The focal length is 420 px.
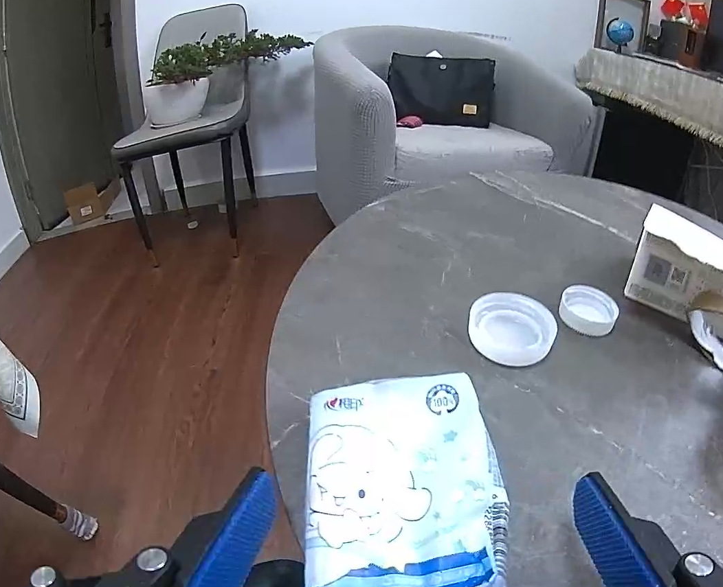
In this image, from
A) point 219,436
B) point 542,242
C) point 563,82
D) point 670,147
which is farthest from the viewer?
point 670,147

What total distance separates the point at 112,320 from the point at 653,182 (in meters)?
1.98

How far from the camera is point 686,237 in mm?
161

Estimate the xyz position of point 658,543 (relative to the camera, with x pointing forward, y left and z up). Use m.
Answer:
(0.061, -0.062, -0.051)

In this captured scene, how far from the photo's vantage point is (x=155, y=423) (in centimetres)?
79.0

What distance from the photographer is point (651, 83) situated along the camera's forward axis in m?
1.00

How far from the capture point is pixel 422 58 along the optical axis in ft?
3.81

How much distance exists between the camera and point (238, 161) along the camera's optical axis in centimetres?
158.1

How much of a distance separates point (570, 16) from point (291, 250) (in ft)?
4.59

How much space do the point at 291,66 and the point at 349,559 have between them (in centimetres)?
163.8

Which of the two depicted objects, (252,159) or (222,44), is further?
(252,159)

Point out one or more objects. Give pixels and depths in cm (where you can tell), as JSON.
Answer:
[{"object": "potted plant", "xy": [185, 84], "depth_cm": 109.4}, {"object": "grey armchair", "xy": [477, 148], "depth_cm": 100.1}, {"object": "round grey table", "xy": [494, 235], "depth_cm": 26.9}, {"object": "torn white carton", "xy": [693, 266]}, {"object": "blue-white tissue pack", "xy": [401, 495], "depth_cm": 10.5}]

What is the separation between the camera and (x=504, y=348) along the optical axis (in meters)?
0.17

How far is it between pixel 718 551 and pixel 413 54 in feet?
4.59

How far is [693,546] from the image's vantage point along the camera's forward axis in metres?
0.09

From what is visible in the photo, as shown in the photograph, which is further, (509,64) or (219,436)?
(509,64)

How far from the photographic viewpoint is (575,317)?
0.19 m

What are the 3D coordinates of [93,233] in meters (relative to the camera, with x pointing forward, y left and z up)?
(1.653, 1.236, 0.320)
